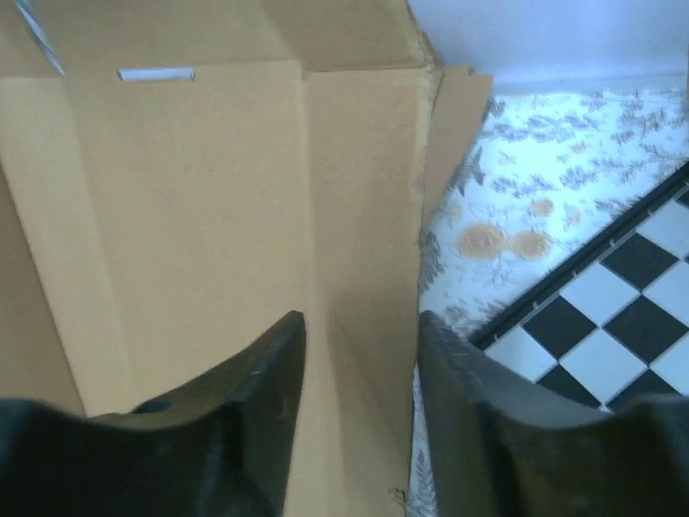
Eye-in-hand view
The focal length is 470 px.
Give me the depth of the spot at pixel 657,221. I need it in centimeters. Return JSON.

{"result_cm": 31.4}

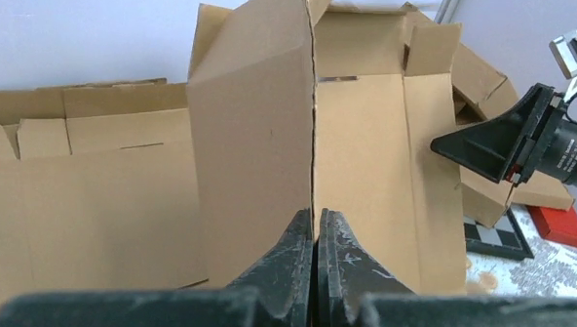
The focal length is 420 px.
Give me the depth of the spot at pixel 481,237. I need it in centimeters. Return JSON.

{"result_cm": 62.1}

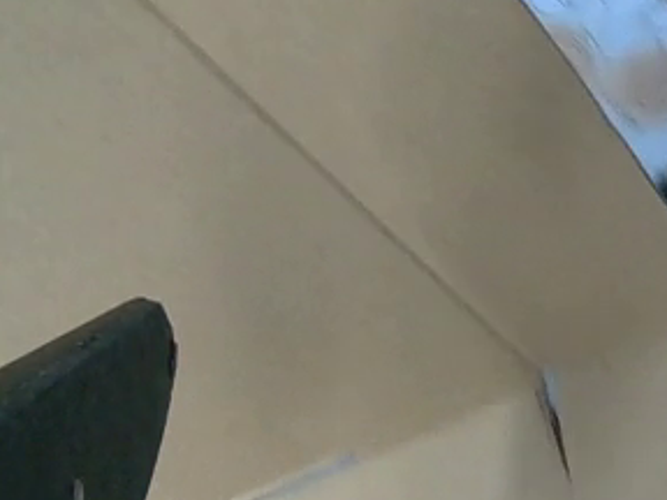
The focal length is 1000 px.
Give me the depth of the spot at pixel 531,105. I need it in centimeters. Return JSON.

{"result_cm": 19.7}

